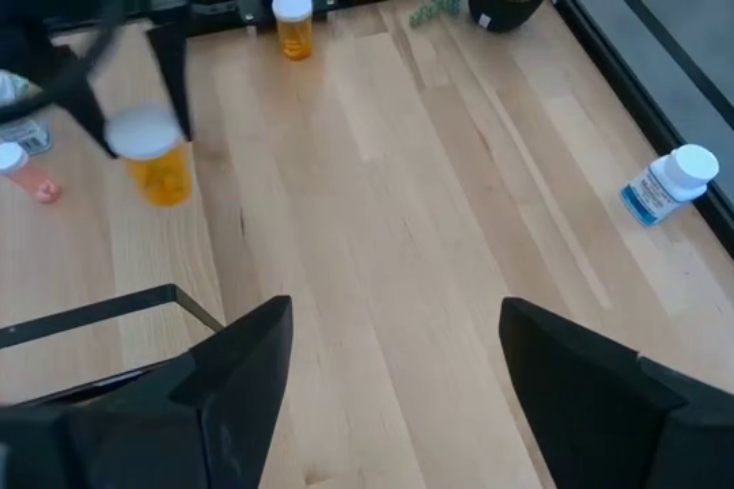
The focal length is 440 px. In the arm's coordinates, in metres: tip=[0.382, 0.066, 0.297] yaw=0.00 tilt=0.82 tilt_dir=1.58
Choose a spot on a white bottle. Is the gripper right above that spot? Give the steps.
White bottle: at (668, 185)
Where the gripper would land: (371, 414)
Gap right in the image ≈ 0.293 m
Gap up in the image ≈ 0.203 m
Image right, in the arm's axes = (cos(yaw), sin(yaw)) = (cos(0.00), sin(0.00)) = (1.000, 0.000)
Image up, in the arm's axes = (-sin(yaw), cos(yaw)) = (0.000, 1.000)
Move = gap right · image right + gap up · image up = 0.293 · (1.000, 0.000) + 0.203 · (0.000, 1.000) = (0.293, 0.203) m
Goal = tip + move = (0.382, 0.066) + (0.293, 0.203) = (0.675, 0.269) m
Distance to move = √(0.293² + 0.203²) = 0.356 m
Lined up (within 0.02 m)? 0.356 ≥ 0.02, so no
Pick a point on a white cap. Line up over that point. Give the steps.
White cap: at (143, 132)
Where the gripper would land: (371, 414)
Gap right in the image ≈ -0.147 m
Gap up in the image ≈ 0.152 m
Image right, in the arm's axes = (cos(yaw), sin(yaw)) = (cos(0.00), sin(0.00)) = (1.000, 0.000)
Image up, in the arm's axes = (-sin(yaw), cos(yaw)) = (0.000, 1.000)
Move = gap right · image right + gap up · image up = -0.147 · (1.000, 0.000) + 0.152 · (0.000, 1.000) = (-0.147, 0.152) m
Goal = tip + move = (0.382, 0.066) + (-0.147, 0.152) = (0.235, 0.218) m
Distance to move = √((-0.147)² + 0.152²) = 0.211 m
Lined up before the move (within 0.02 m)? 0.211 ≥ 0.02, so no
